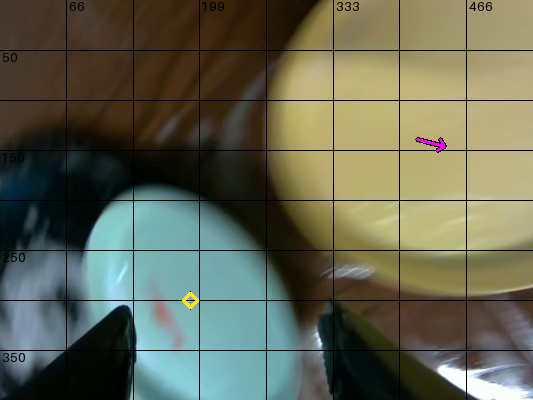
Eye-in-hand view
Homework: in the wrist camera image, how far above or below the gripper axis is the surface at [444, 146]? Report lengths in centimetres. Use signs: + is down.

-1.4

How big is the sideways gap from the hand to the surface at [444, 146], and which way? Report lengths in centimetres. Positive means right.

+12.7

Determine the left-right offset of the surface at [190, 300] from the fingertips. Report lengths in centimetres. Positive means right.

-2.2

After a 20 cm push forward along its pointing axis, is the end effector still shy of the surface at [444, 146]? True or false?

false

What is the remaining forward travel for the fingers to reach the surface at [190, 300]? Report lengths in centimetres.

14.1

